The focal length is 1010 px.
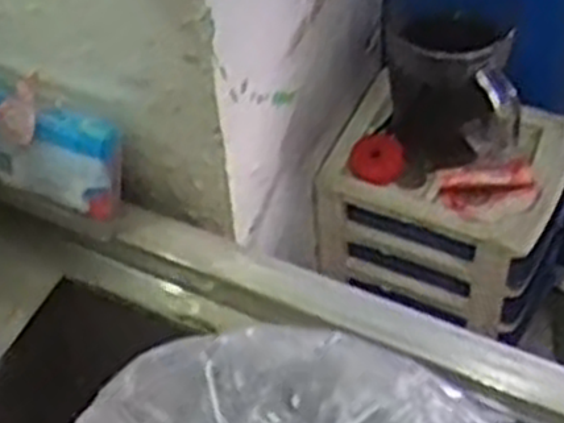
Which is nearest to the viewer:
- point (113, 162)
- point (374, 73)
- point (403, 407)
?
point (403, 407)

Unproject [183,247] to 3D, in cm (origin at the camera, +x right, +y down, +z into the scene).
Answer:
(-5.8, 2.1, 59.8)

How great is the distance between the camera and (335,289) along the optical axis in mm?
568

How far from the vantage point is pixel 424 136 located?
0.731m

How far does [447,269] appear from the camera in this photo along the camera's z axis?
766 mm

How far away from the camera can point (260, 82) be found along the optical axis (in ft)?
1.935

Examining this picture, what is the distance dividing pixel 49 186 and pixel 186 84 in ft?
0.385

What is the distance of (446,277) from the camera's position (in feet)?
2.544

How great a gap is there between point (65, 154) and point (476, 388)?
10.31 inches

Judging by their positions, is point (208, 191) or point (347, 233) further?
point (347, 233)

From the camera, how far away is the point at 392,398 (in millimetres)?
374

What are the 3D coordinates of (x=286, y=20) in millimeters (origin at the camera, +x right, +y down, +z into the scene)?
(3, -114, 598)

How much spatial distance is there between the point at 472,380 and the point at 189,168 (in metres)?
0.203

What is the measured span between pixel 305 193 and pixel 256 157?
0.127 metres

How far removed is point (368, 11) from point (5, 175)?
0.983 ft

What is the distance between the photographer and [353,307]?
56.5 centimetres

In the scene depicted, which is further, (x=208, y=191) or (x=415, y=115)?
(x=415, y=115)

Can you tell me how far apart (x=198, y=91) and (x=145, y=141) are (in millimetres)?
80

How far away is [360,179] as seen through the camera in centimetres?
74.2

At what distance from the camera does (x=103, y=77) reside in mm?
573

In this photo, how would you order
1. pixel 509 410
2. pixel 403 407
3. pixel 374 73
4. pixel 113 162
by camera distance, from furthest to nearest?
pixel 374 73, pixel 113 162, pixel 509 410, pixel 403 407

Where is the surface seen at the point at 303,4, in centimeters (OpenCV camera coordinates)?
(1.3, -12.8, 61.9)

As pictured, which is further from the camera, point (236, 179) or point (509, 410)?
point (236, 179)
